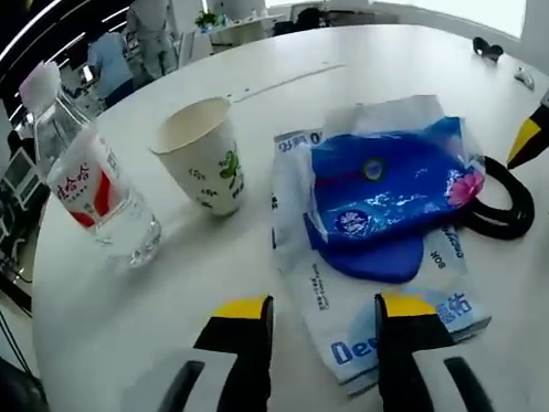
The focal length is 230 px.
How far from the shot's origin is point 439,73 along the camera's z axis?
357 mm

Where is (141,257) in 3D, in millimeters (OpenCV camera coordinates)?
(-119, 45, 179)

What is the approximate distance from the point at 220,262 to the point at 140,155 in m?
0.254

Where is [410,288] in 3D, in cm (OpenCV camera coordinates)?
(8.2, 5.3, 12.1)

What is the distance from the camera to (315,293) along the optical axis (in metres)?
0.138

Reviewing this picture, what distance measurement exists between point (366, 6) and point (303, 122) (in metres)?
2.799

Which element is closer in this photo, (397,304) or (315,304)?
(397,304)

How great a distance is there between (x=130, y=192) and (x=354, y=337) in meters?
0.176

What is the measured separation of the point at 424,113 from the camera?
0.145 m

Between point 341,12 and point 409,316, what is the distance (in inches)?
110.78

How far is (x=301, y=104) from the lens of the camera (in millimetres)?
312

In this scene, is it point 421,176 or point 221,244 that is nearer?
point 421,176

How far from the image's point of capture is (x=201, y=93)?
44.0 cm

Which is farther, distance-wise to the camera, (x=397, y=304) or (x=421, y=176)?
(x=421, y=176)

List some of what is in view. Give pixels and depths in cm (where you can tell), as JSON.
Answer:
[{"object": "water bottle", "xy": [90, 175]}, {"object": "tissue packs", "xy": [383, 201], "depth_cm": 14.4}, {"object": "white desk", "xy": [471, 70], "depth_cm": 38.2}]

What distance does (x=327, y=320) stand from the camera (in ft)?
0.400

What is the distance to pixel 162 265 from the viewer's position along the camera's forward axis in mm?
179

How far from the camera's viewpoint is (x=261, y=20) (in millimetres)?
2418
